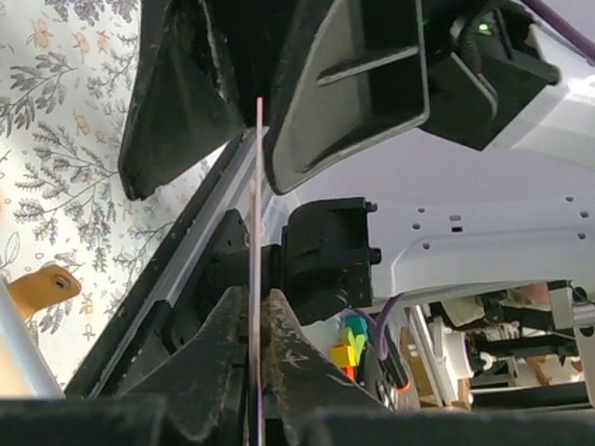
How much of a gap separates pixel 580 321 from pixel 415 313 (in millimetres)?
422

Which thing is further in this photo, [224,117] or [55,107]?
[55,107]

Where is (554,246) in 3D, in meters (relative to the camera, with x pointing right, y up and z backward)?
(0.184, -0.017, -0.445)

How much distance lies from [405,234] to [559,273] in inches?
4.51

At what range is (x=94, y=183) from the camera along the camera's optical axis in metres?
0.416

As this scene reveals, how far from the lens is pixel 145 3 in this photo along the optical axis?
0.195m

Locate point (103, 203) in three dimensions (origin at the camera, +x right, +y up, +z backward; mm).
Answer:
(-138, 14, -420)

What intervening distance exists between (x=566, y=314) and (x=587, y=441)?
110.8 centimetres

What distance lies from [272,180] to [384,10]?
7.4 centimetres

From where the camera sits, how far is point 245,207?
0.655 metres

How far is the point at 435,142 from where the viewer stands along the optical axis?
77.4cm

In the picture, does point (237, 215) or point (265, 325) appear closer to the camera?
point (265, 325)

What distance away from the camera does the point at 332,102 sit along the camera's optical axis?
0.591 feet

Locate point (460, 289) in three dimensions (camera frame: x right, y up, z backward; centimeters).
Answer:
(14.6, -6.0, -55.5)

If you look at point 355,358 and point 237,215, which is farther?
point 355,358

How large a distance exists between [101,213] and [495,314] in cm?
120.2

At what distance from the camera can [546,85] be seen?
0.316 m

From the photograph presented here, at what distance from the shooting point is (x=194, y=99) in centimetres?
19.9

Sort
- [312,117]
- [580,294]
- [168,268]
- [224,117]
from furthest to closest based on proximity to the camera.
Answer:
[580,294] → [168,268] → [224,117] → [312,117]

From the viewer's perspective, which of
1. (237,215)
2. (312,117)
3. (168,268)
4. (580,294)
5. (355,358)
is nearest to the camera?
(312,117)

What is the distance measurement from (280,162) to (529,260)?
0.344 metres

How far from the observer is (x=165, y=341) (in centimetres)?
44.5

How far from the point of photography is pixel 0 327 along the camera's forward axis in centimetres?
28.4
